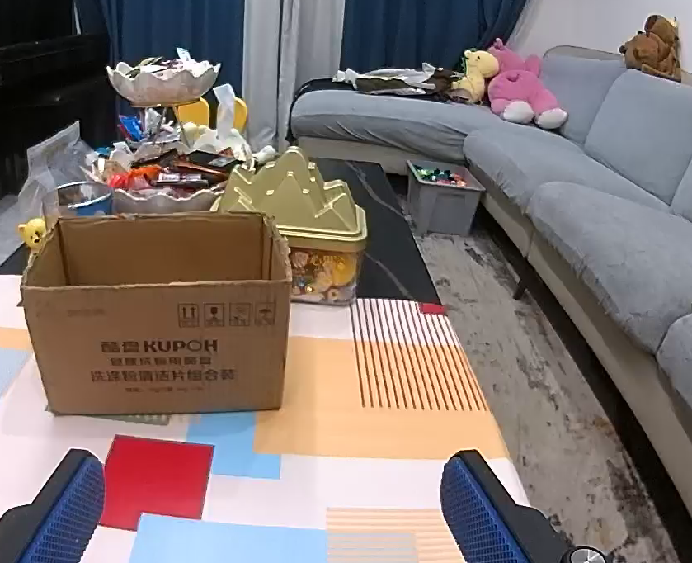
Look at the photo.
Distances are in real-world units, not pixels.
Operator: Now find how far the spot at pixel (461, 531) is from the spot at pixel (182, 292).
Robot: Around 33.5cm
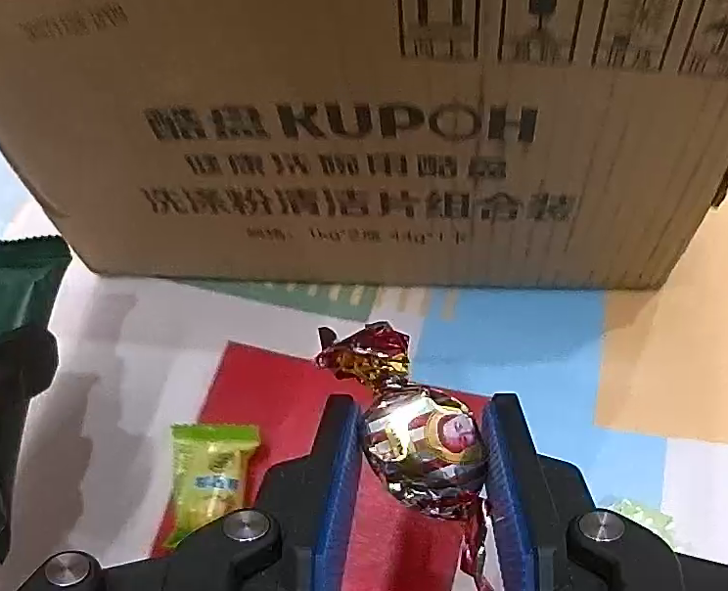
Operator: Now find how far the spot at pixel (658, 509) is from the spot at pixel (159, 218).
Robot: Around 19.0cm
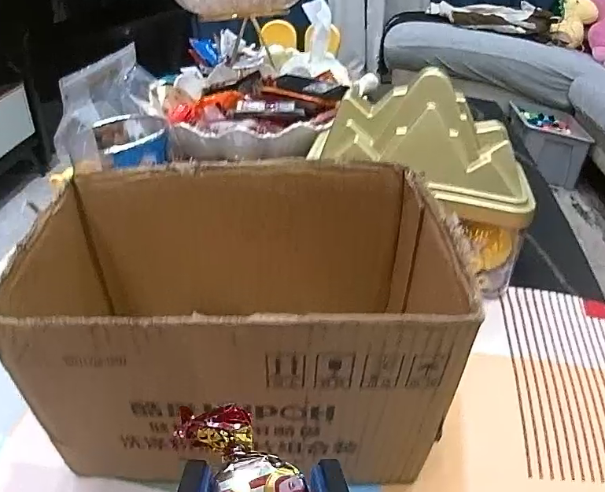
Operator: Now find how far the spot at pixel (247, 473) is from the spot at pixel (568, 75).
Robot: Around 198.9cm
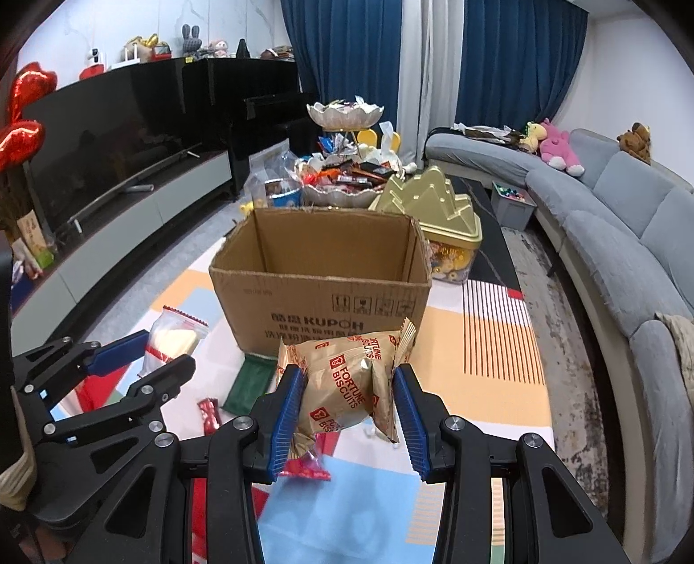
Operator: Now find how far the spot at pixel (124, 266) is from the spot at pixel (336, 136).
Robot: Around 115.1cm
